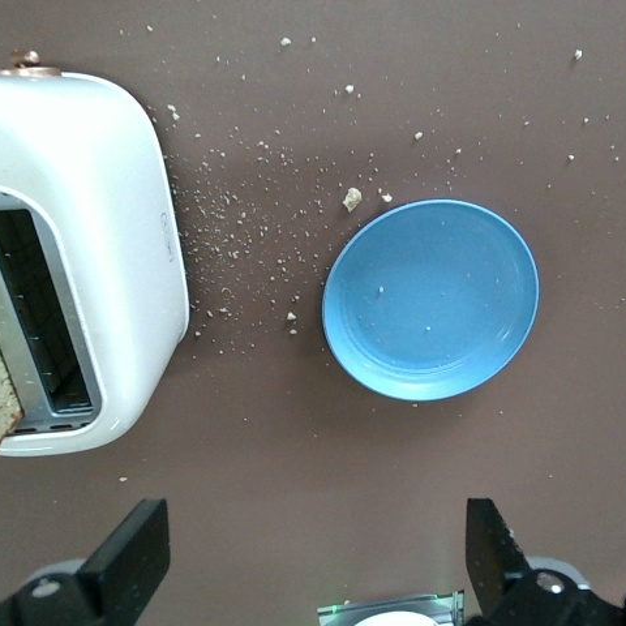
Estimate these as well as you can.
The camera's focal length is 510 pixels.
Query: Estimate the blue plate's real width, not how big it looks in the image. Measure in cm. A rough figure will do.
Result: 20
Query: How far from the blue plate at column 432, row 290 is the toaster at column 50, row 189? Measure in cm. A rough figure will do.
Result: 32
